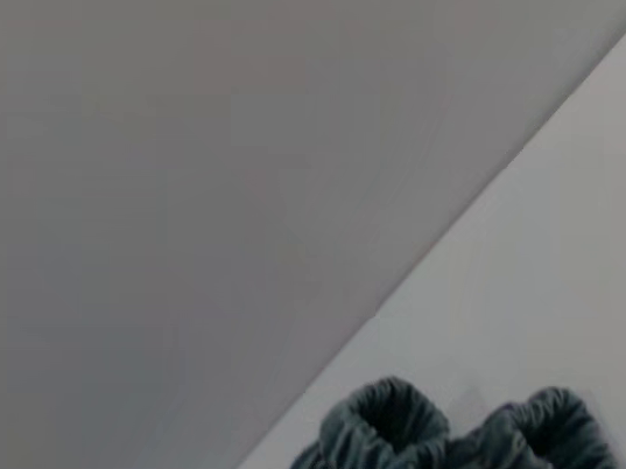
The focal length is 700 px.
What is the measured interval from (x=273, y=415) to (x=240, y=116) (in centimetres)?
17.2

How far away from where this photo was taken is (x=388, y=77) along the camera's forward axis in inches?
13.59

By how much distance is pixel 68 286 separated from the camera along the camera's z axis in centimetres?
34.2

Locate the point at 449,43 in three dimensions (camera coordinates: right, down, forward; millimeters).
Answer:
(67, -94, 348)

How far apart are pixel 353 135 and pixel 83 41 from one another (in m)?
0.13

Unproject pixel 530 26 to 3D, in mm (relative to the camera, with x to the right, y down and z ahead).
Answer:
(109, -105, 356)

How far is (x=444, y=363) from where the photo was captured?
12.12 inches

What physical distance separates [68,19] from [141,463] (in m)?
0.24

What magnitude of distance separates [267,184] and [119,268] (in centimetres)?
8.3

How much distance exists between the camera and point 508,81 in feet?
1.19

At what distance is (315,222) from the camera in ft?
1.21

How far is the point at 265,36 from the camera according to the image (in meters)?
0.32

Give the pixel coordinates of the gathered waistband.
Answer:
(457, 453)

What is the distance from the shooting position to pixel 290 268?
1.234ft

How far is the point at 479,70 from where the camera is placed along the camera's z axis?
35.8cm
